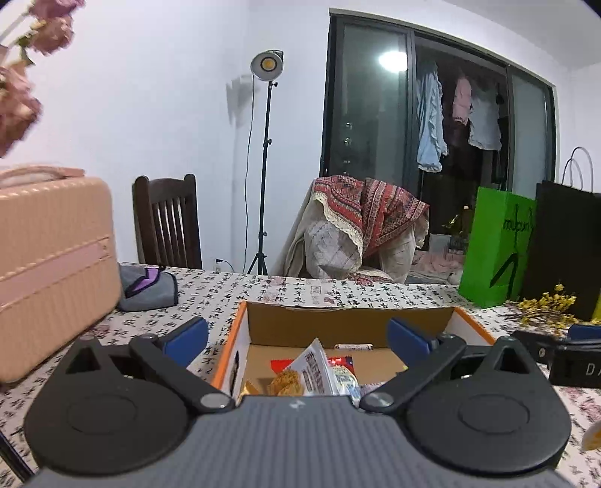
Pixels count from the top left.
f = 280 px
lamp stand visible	True.
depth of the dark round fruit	Not in frame.
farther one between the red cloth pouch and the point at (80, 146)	Not in frame.
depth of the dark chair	91 cm.
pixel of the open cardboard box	(349, 322)
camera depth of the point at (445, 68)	210 cm.
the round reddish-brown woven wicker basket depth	Round reddish-brown woven wicker basket not found.
